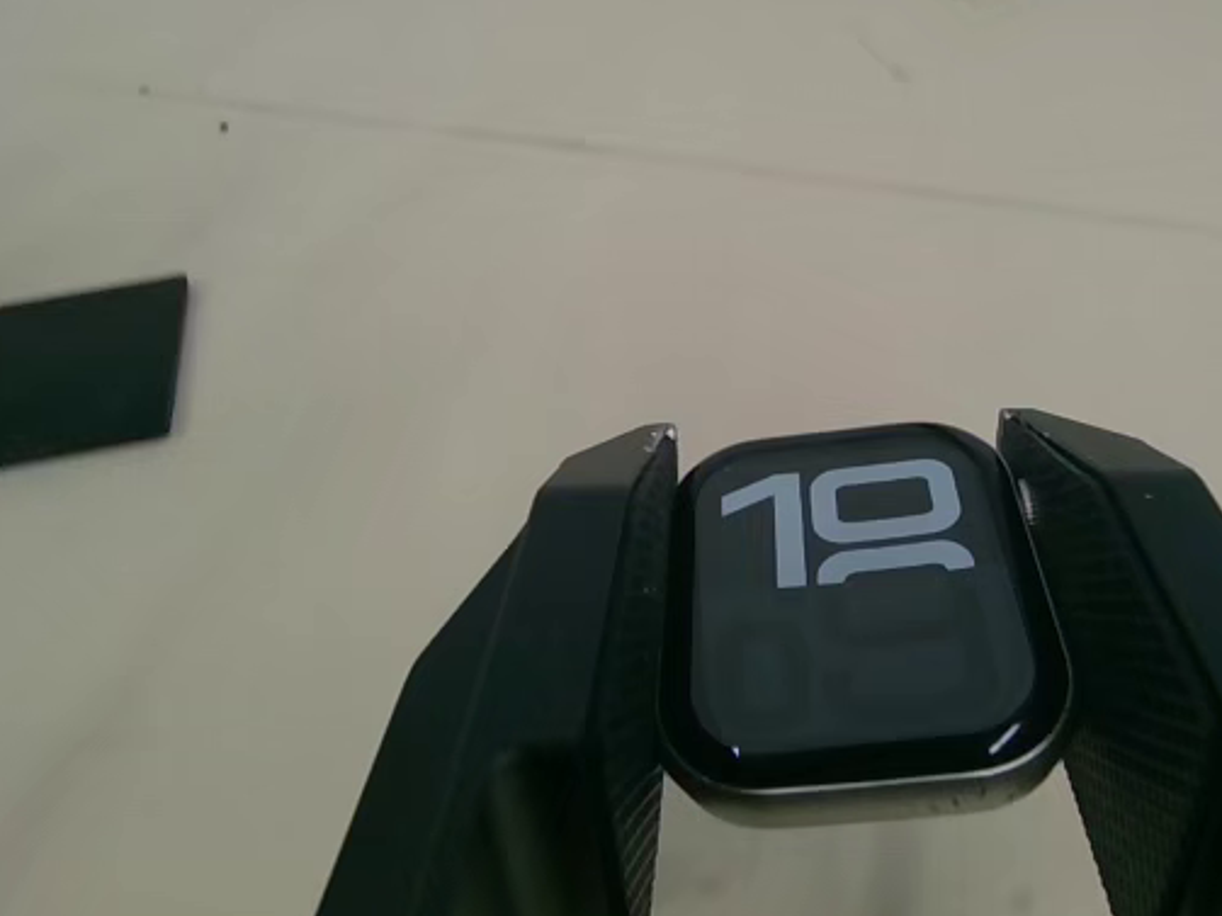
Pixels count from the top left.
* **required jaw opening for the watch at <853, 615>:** 3.3 centimetres
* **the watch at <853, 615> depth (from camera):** 8.1 centimetres
